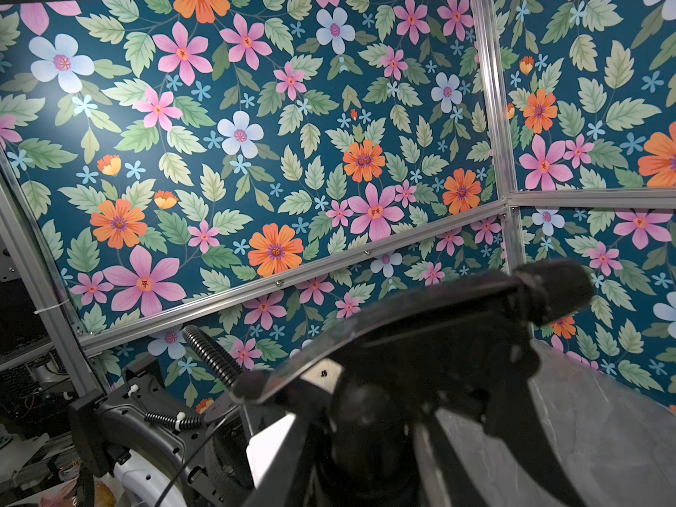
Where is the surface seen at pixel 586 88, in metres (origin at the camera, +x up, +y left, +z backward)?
(0.298, -0.479, -0.511)

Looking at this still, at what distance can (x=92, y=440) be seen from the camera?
355 millimetres

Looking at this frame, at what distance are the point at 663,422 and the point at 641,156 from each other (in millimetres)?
462

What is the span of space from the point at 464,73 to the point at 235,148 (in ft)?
1.934

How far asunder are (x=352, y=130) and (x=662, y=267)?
64.6 cm

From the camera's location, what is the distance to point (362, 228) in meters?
0.684

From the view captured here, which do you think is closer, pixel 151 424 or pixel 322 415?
pixel 322 415

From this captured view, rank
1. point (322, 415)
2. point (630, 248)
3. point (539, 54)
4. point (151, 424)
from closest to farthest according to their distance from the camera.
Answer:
point (322, 415) < point (151, 424) < point (630, 248) < point (539, 54)

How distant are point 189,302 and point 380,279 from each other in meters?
0.431

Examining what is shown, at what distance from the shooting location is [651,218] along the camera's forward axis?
0.471m

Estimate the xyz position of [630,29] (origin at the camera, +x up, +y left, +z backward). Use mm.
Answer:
(346, -482, -429)

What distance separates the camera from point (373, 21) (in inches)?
24.98

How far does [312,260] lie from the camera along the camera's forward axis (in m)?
0.665

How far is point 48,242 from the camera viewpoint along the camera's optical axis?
550 mm

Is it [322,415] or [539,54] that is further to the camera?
[539,54]

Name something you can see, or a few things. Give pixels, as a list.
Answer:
- black spray nozzle (443, 334)

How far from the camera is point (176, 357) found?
2.080 feet

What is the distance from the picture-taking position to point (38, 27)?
511 mm
